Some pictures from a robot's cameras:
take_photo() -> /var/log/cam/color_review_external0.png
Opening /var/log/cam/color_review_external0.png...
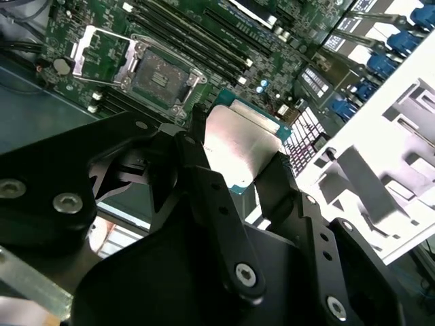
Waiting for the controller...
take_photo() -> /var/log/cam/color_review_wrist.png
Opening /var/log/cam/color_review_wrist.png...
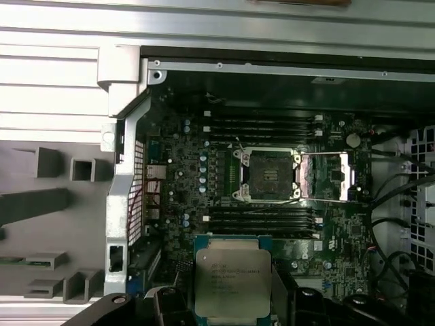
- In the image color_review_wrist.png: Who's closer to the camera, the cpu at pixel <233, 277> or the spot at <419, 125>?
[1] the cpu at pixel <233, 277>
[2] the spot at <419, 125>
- [1] the cpu at pixel <233, 277>
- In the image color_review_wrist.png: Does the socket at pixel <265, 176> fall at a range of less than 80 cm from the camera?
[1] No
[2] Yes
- [2] Yes
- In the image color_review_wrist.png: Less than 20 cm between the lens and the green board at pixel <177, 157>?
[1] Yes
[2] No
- [2] No
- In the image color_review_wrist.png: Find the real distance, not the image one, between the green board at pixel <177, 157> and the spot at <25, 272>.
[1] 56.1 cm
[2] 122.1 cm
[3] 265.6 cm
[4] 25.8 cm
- [4] 25.8 cm
